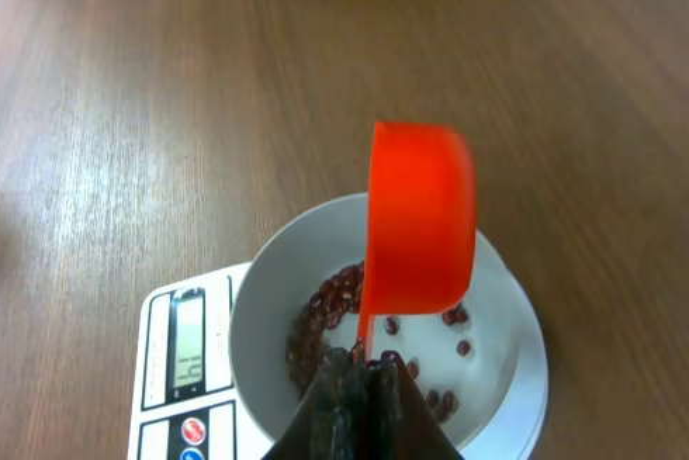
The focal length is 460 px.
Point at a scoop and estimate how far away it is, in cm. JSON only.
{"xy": [421, 230], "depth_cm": 10.4}
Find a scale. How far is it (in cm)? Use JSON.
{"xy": [193, 422], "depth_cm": 23.7}
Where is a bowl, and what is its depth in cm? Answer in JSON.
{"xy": [317, 244], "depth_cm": 22.7}
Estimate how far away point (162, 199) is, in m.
0.347
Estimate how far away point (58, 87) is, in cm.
43.9
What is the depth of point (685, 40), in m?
0.376
